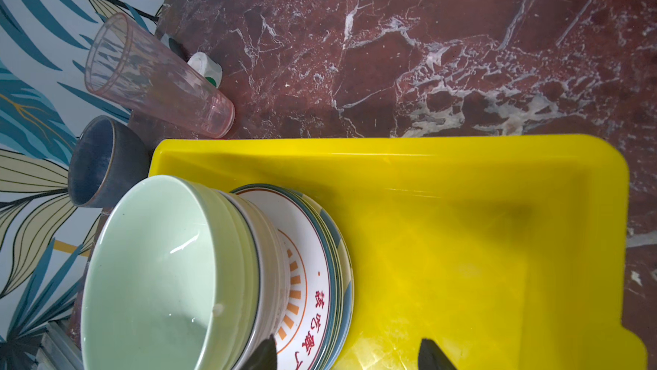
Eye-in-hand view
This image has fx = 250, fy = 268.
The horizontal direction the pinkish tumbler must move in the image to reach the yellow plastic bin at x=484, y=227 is right.
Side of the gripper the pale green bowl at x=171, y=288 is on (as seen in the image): left
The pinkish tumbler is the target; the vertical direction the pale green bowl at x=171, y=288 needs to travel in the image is up.
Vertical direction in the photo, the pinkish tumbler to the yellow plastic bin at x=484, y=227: down.
